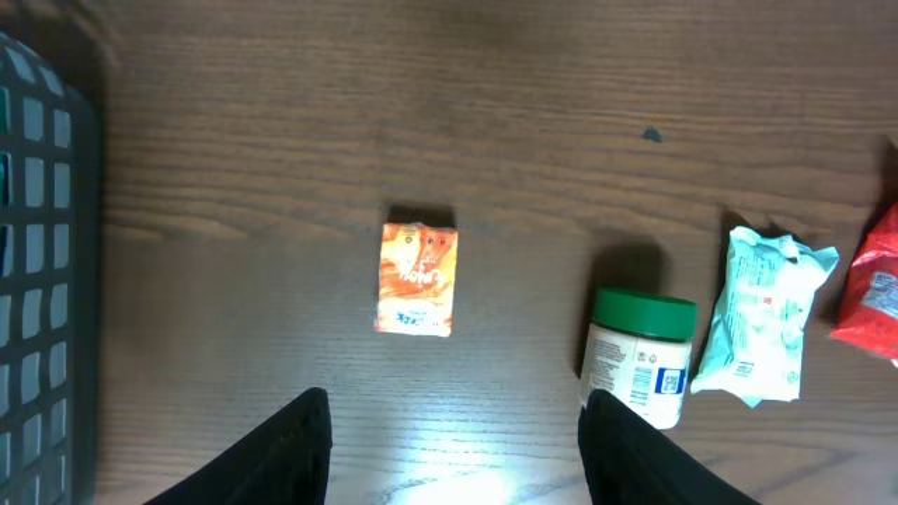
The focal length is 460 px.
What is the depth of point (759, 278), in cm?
32.5
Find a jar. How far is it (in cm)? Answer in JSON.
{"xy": [643, 323], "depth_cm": 28.6}
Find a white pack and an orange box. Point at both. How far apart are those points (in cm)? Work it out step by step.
White pack: at (778, 271), depth: about 32.5 cm
Orange box: at (418, 247), depth: about 30.8 cm
Offset across the image: about 25.7 cm
Depth offset = 32.5 - 30.8 = 1.7 cm
Distance = sqrt(offset across the image^2 + depth offset^2) = sqrt(25.7^2 + 1.7^2) = 25.8 cm
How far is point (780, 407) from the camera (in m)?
0.363
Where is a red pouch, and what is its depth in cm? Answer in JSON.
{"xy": [867, 310], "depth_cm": 33.7}
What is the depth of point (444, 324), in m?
0.314
